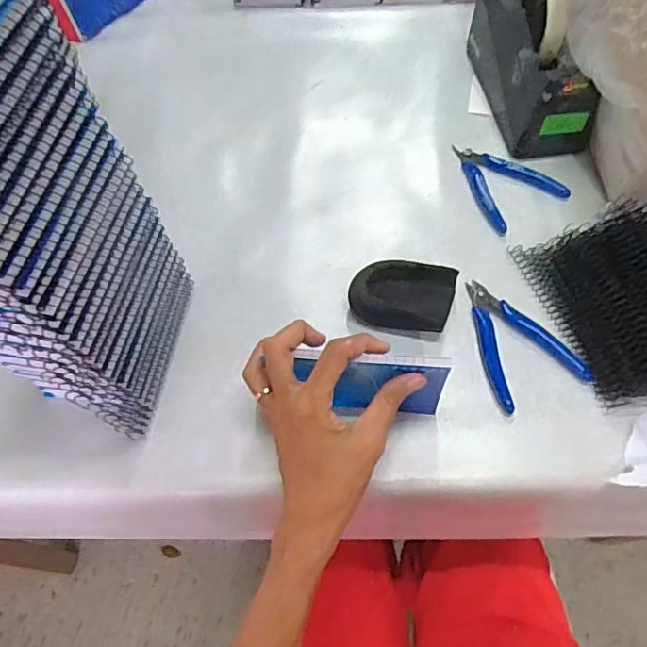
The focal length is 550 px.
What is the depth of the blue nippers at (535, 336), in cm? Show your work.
Edge pixels: (466, 284), (514, 410)
True size ≈ 11.5 cm
Size in pixels = sqrt((514 - 466)^2 + (410 - 284)^2) = 135 px
Depth = focal length * true size / size in pixels = 550 * 11.5 / 135 = 46.9 cm
